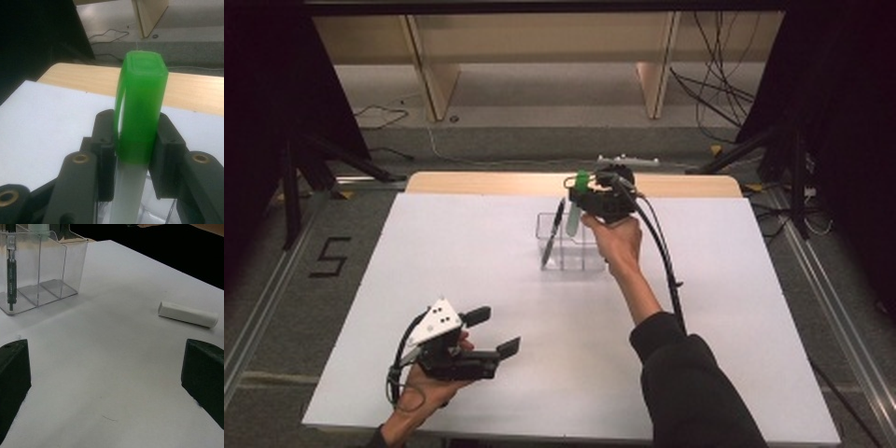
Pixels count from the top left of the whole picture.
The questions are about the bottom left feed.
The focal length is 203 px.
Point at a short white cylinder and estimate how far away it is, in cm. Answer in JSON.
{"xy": [188, 315], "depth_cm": 31.8}
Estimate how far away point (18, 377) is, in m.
0.086
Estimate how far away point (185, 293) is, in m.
0.427
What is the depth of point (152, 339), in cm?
28.1
